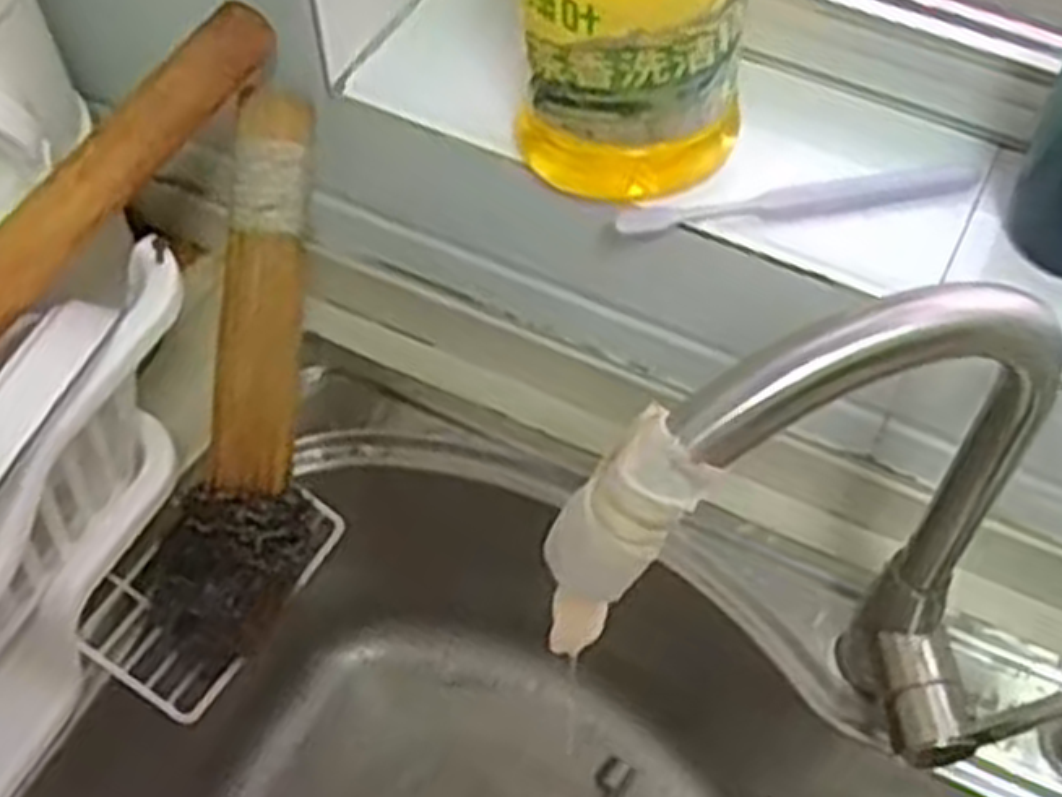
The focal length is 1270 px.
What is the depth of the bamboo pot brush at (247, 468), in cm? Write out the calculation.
Edges: (307, 101), (195, 650)
Actual span across the line of sight ~ 29.8 cm
Apparent span = sqrt((307 - 195)**2 + (650 - 101)**2) = 560 px
Depth = focal length * actual span / apparent span = 1270 * 29.8 / 560 = 67.6 cm
